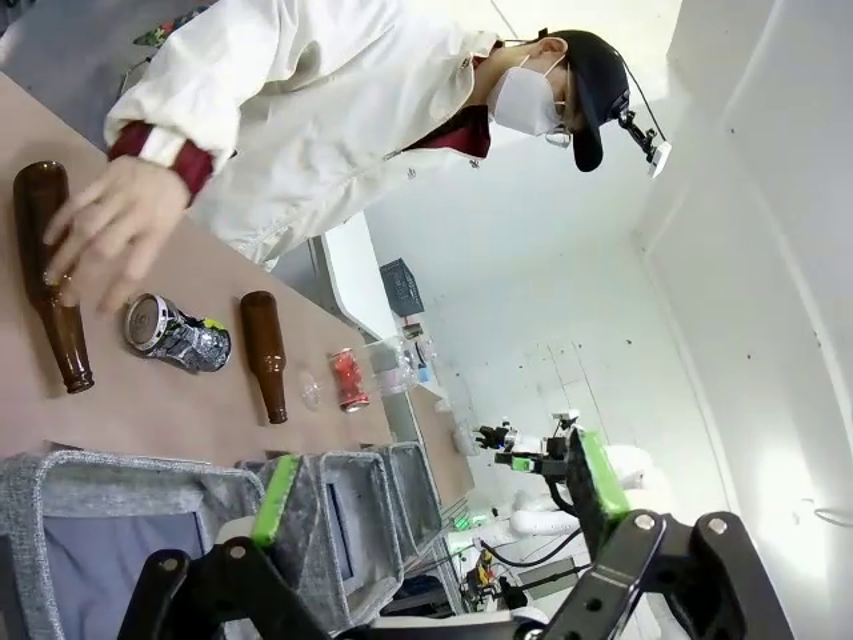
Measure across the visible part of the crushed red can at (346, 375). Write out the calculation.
Actual size ~ 12.5 cm
Endpoints: (340, 352), (356, 410)
Size in pixels = sqrt((356 - 340)**2 + (410 - 352)**2) = 60 px
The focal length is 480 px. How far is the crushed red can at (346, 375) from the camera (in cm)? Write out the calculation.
Distance = focal length * actual size / size in pixels = 480 * 12.5 / 60 = 100.0 cm
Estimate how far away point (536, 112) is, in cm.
66.1
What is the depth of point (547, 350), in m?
3.646
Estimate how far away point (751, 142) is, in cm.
171.4
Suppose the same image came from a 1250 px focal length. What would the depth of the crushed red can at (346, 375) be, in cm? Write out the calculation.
Distance = focal length * actual size / size in pixels = 1250 * 12.5 / 60 = 260.4 cm
